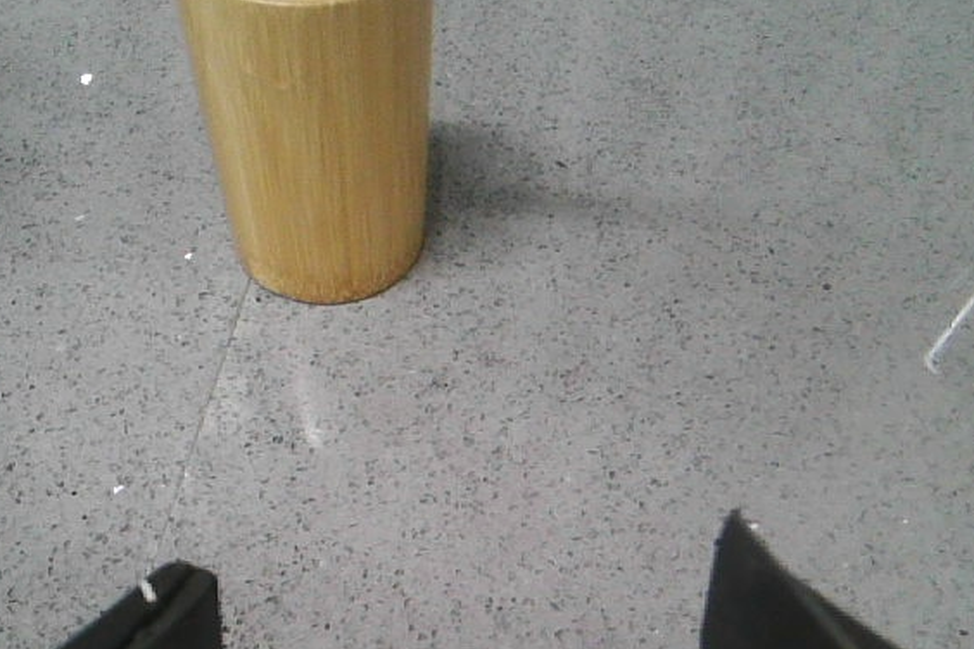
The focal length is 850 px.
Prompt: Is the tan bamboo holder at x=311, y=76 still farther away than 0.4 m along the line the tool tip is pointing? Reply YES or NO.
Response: NO

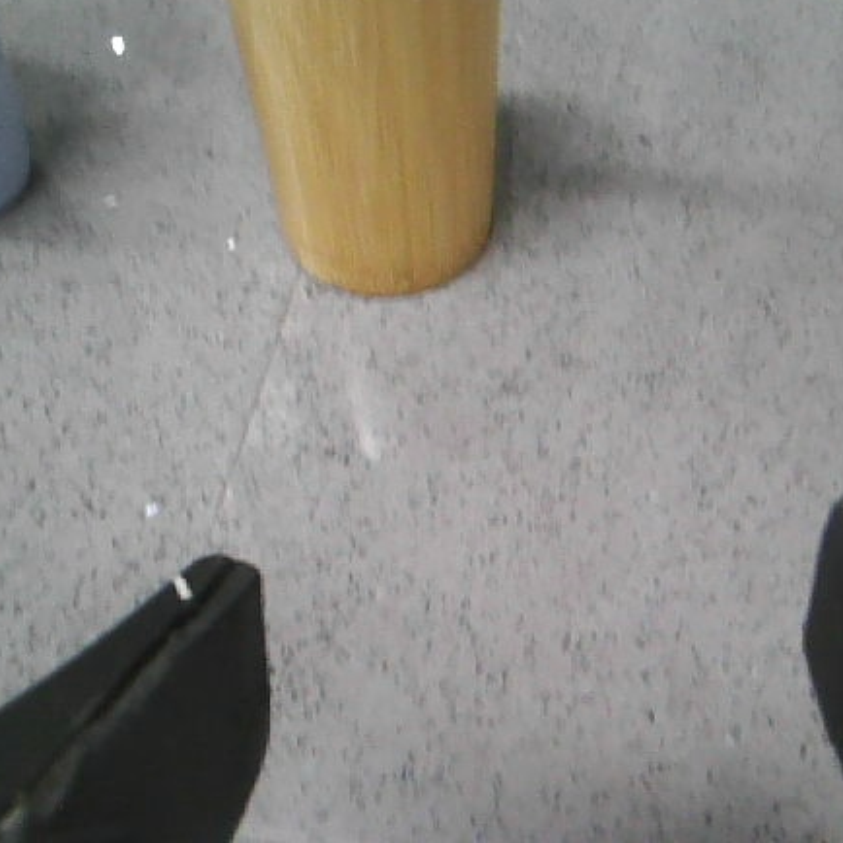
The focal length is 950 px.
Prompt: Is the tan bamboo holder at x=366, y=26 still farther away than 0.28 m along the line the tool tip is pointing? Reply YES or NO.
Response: NO

